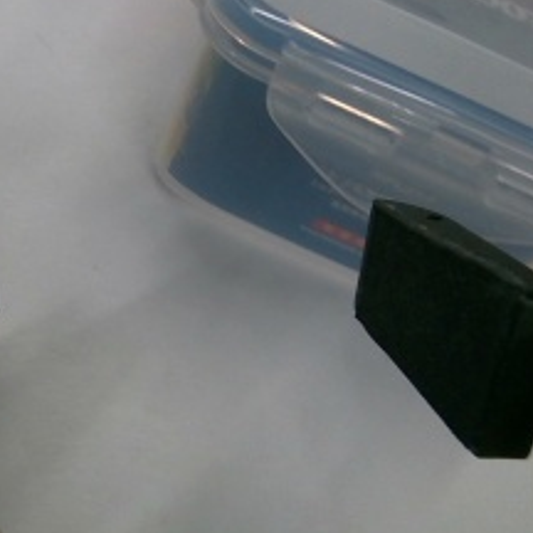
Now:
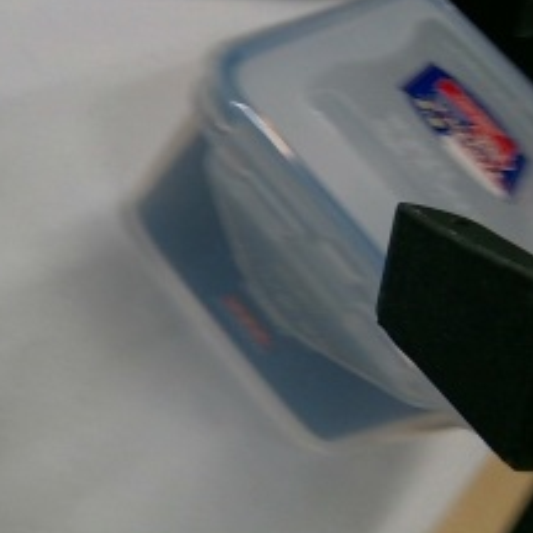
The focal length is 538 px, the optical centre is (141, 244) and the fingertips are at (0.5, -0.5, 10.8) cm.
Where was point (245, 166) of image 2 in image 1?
[310, 88]
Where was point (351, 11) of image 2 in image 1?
out of view
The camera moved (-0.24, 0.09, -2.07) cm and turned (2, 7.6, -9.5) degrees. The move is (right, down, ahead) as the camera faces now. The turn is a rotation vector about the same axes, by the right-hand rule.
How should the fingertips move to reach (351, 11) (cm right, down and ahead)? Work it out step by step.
Same point in image 1: out of view, so can't triangulate
Estimated depth ≈ 20.1 cm
Right of the camera = (x - centre x) × depth / focal length = (351 - 141) × 20.1 / 538 = 7.8 cm
Down from the camera = (y - centre y) × depth / focal length = (11 - 244) × 20.1 / 538 = -8.7 cm
From the fingertips = (right, down, depth) - fingertips = (7.8, -8.7, 20.1) - (0.5, -0.5, 10.8) = (7.3, -8.2, 9.3) cm
Would closing now pinch that exact spot? no
